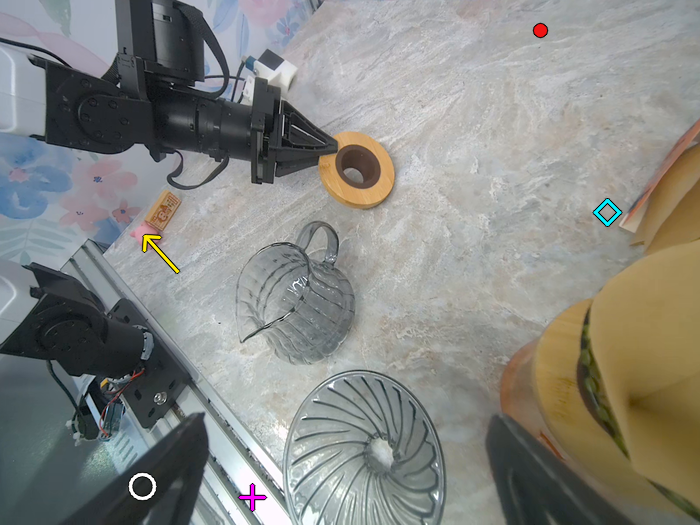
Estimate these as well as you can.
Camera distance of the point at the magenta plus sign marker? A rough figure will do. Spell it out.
Twenty-eight centimetres.
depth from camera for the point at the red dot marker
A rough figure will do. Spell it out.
Forty-three centimetres.
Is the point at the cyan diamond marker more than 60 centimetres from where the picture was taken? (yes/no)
No.
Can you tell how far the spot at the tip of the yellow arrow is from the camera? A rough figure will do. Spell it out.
Forty-eight centimetres.
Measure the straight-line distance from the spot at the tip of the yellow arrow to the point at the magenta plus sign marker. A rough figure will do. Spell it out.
Forty centimetres.
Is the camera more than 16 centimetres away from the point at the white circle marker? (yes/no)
No.
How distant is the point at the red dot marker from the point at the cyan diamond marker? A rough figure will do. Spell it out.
Thirty-one centimetres.
